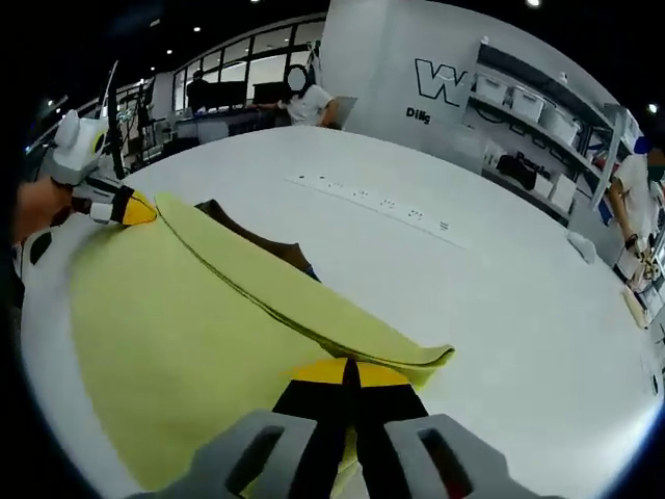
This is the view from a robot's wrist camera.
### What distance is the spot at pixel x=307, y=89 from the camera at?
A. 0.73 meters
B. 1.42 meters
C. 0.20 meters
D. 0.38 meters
B

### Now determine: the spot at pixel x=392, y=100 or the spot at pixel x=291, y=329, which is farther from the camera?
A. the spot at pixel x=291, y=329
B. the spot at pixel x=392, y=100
B

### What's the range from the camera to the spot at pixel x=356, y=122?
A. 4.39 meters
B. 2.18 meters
B

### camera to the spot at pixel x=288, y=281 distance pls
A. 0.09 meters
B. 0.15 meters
B

